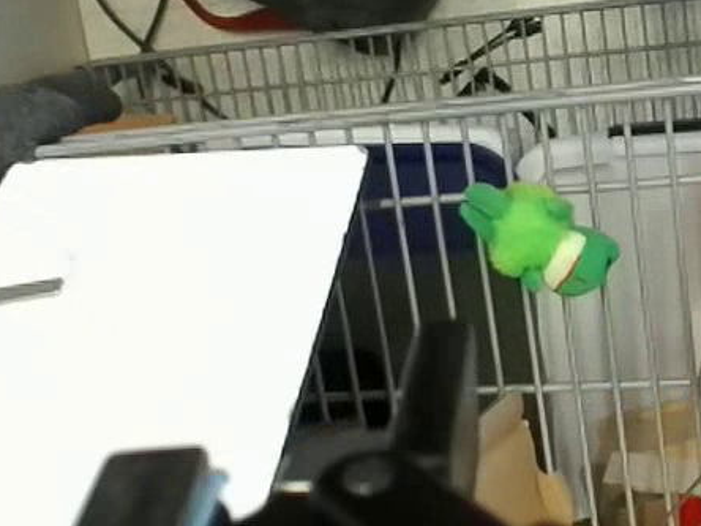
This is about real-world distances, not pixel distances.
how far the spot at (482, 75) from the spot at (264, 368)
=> 81.7 cm
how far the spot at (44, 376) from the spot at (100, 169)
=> 12.6 cm
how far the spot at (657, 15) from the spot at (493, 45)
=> 18.1 cm
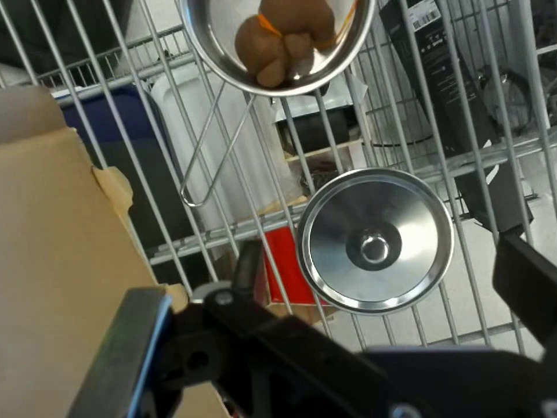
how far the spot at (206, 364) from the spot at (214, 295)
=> 2.1 cm
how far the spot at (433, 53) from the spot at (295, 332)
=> 68.7 cm
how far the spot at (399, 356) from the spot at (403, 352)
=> 0.2 cm
